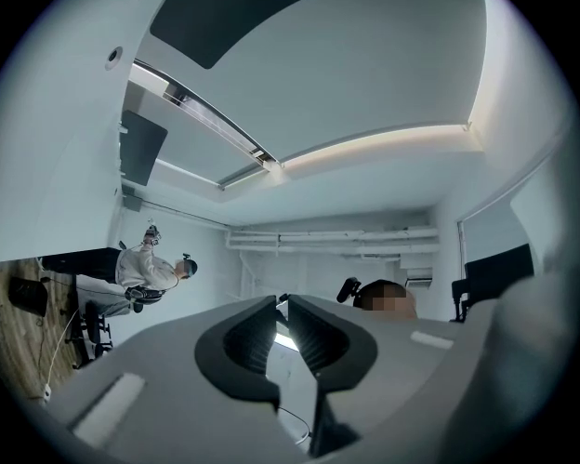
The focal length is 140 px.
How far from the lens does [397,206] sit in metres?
1.261

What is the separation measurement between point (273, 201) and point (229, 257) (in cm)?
197.5

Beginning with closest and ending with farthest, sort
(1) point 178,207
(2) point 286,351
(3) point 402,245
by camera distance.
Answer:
1. (3) point 402,245
2. (1) point 178,207
3. (2) point 286,351

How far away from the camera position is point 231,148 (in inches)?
32.49

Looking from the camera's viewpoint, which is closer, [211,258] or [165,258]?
[165,258]

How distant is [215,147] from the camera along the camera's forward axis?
2.628ft

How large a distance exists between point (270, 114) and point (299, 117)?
144mm

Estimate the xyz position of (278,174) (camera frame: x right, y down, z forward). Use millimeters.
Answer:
(-86, -434, 1007)

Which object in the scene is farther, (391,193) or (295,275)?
(295,275)

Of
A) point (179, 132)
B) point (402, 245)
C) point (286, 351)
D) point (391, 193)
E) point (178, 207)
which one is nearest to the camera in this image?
point (179, 132)

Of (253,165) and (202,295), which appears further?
(202,295)

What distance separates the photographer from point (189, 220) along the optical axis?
1.988 m

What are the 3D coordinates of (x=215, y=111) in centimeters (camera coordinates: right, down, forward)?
(-37.9, -62.1, 53.0)

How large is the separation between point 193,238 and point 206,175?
152.1 cm

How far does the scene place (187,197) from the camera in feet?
4.035

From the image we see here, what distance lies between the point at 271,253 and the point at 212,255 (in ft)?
3.787

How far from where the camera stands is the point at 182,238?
2.015m

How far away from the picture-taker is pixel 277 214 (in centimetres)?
170.4

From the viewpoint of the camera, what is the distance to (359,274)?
6.224 ft

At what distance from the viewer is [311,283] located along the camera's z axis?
222.5 centimetres

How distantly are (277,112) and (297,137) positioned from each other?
0.197 m

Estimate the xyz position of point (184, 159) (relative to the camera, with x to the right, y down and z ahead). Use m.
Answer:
(-0.842, -0.583, 0.886)

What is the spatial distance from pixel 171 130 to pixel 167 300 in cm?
245.2
